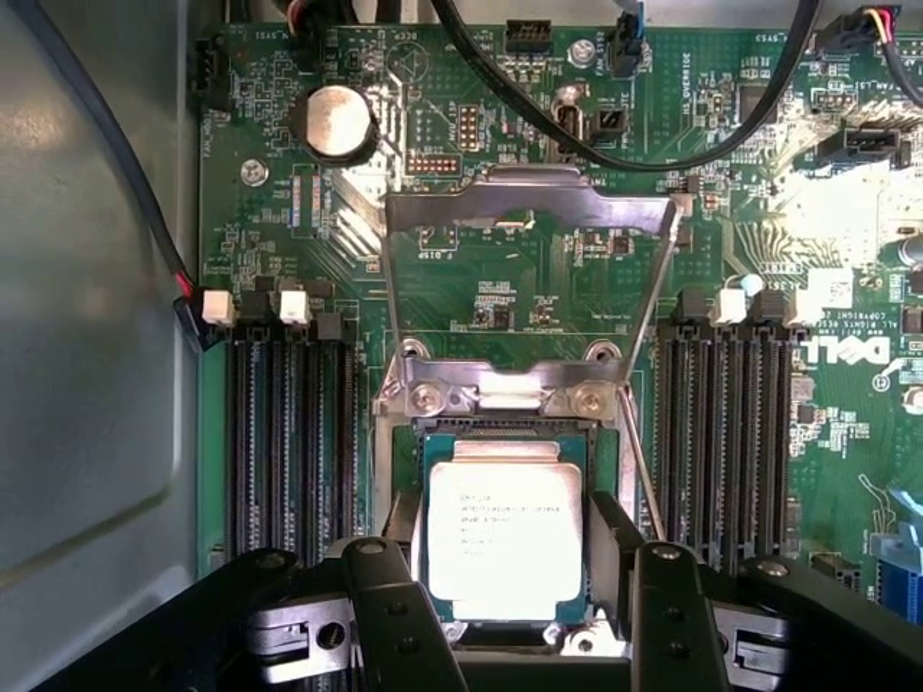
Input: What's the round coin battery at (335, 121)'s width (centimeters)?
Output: I'd estimate 2.2 cm.
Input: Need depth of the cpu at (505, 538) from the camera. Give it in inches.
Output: 5.4 in from the camera.
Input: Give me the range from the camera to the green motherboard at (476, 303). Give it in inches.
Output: It's 6.5 in away.
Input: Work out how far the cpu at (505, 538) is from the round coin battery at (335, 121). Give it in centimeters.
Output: Best guess: 12.2 cm.
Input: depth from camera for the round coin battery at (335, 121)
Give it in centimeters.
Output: 16.0 cm, roughly.
